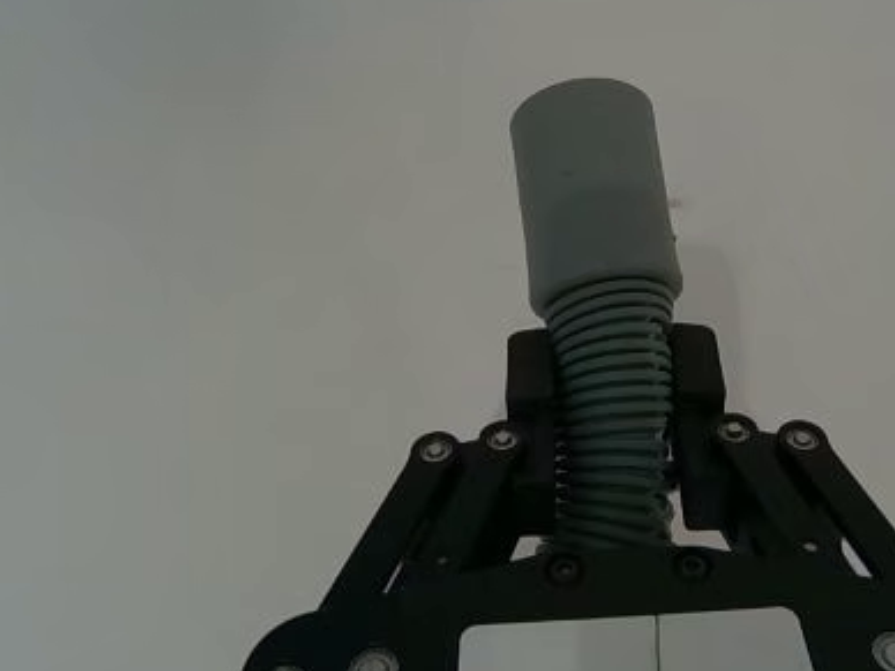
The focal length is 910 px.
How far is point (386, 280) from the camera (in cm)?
31.0
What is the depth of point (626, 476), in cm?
15.9
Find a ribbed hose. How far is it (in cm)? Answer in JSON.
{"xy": [610, 323], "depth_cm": 16.8}
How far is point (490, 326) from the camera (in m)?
0.297
